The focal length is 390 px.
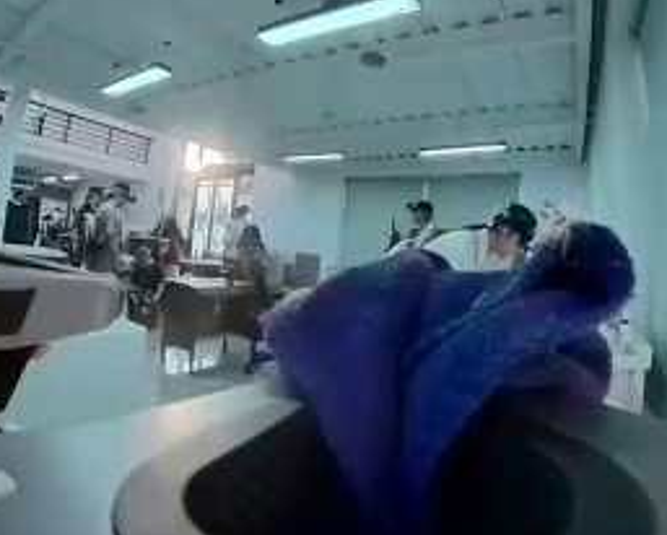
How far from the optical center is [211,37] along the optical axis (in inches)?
120.43

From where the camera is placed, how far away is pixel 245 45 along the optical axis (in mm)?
3156

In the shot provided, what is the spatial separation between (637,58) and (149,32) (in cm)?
388.1

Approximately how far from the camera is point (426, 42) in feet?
8.74

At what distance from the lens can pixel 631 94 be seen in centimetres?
174.6

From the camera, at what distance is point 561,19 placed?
2.08m

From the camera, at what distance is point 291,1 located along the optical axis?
242.6 centimetres

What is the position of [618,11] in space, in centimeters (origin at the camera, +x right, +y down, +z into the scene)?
(162.3, -141.4, 155.3)

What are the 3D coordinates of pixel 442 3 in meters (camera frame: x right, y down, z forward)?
(0.724, -1.820, 2.245)

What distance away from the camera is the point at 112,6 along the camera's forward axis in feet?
8.57

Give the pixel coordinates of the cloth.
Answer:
(424,367)

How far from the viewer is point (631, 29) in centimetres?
165.0
